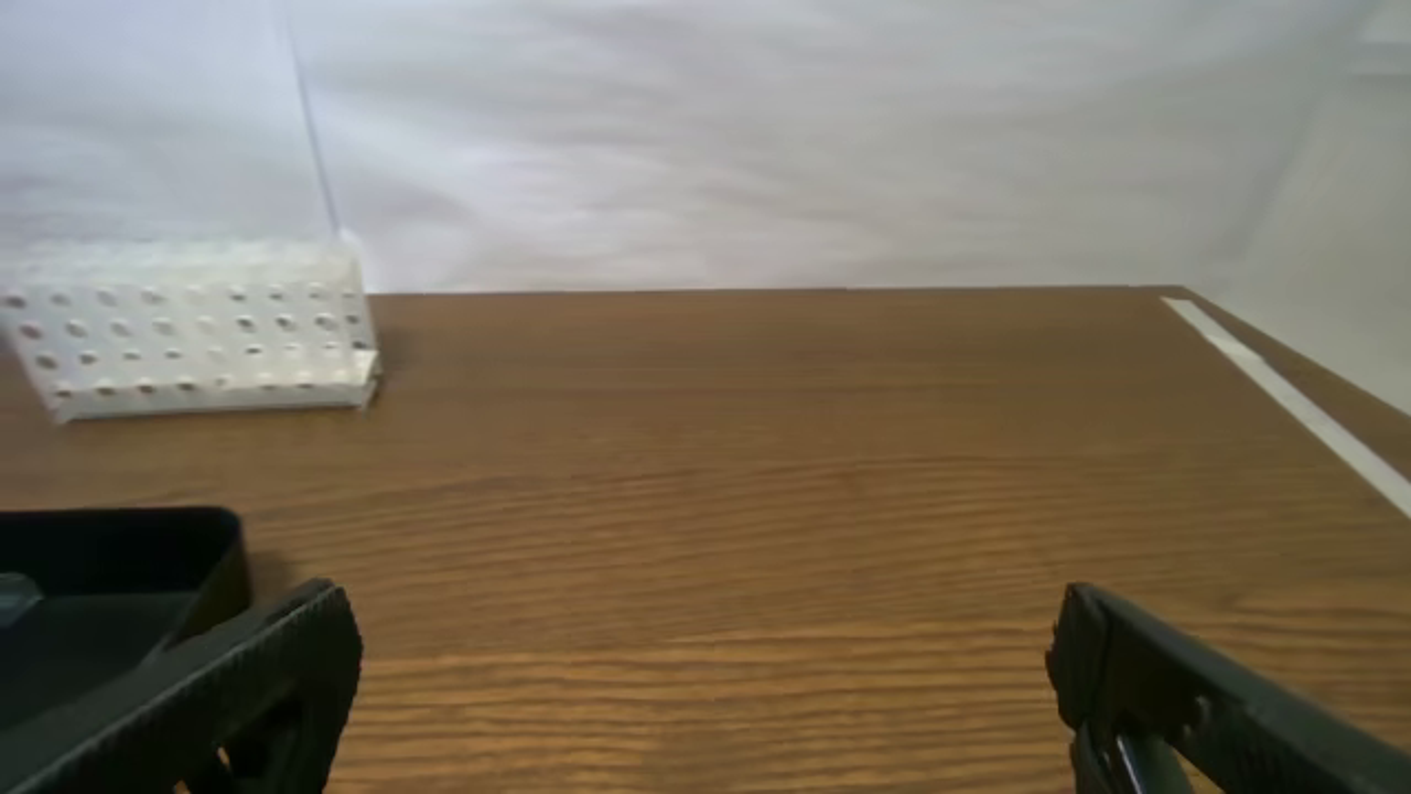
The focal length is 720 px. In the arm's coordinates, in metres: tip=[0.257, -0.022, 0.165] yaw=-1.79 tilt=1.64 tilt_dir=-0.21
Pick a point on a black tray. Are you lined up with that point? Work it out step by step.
Black tray: at (135, 572)
Where the gripper would land, going straight down: below the picture
Error right in the picture ≈ -0.256 m
Error up in the picture ≈ 0.145 m
Picture right, in the arm's axes = (cos(yaw), sin(yaw)) = (cos(-1.79), sin(-1.79)) = (-0.217, -0.976)
Picture up, in the arm's axes = (-sin(yaw), cos(yaw)) = (0.976, -0.217)
Move = error right × picture right + error up × picture up = -0.256 × (-0.217, -0.976) + 0.145 × (0.976, -0.217) = (0.197, 0.218) m
Target = tip + move = (0.257, -0.022) + (0.197, 0.218) = (0.454, 0.196) m
Length of the move = √(0.197² + 0.218²) = 0.294 m
Lined up (within 0.02 m)? 0.294 ≥ 0.02, so no
